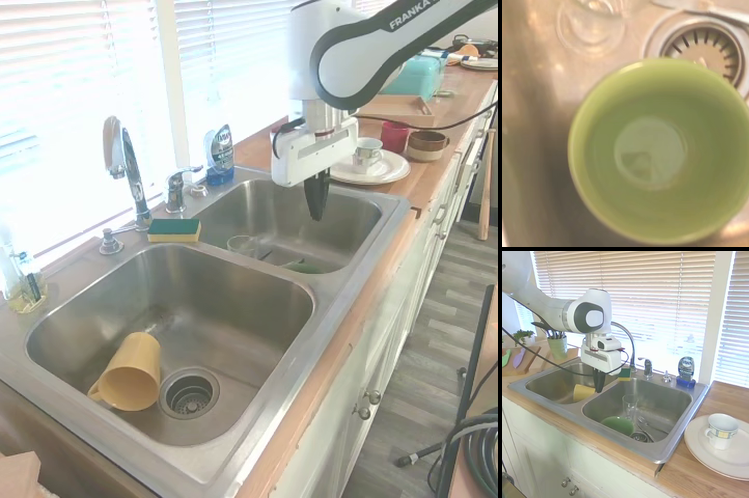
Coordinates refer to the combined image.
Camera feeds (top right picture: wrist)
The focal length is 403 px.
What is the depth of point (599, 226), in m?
0.413
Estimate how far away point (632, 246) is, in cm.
41.1
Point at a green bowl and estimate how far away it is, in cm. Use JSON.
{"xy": [664, 150], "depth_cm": 40.7}
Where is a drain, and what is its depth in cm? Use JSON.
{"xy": [703, 48], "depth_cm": 41.7}
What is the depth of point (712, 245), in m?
0.406
